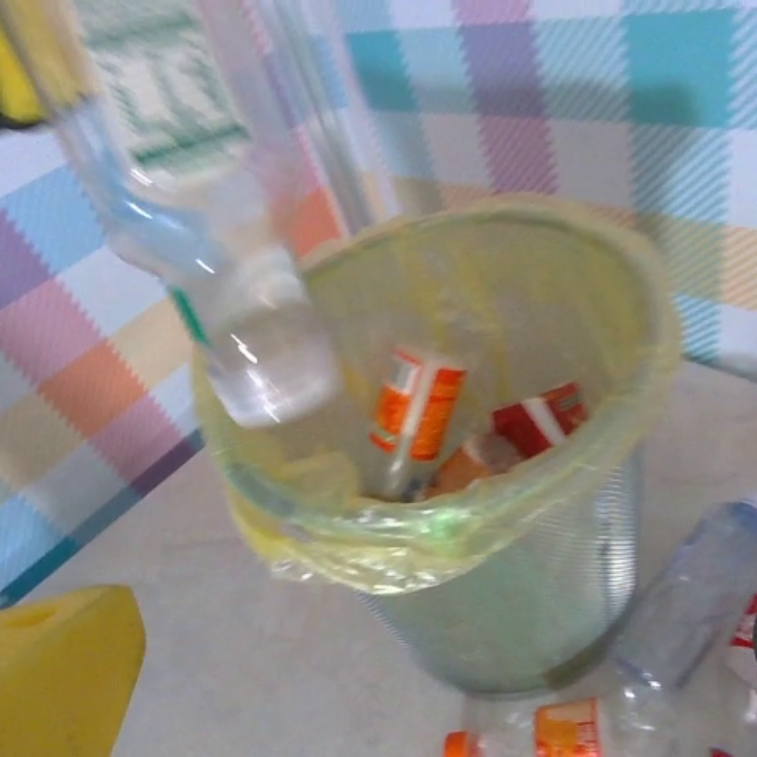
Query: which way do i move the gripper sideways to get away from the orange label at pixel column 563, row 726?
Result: left
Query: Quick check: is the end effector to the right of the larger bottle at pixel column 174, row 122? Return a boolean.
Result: True
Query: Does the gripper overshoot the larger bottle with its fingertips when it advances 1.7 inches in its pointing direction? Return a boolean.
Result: False
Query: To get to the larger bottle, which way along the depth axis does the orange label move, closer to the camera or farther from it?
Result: closer
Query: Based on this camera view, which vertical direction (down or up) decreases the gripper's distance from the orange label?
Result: down
